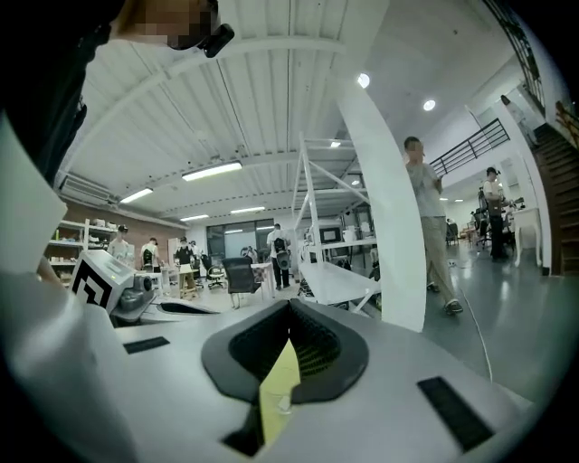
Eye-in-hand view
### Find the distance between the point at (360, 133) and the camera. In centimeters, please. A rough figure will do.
87 centimeters

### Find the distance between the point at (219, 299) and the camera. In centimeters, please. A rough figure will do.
274 centimeters

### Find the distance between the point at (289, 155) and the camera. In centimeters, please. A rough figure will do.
247 centimeters

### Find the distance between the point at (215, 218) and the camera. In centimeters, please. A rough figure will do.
449 centimeters

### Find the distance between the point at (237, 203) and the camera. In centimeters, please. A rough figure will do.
445 centimeters

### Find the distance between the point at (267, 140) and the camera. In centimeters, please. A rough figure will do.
209 centimeters

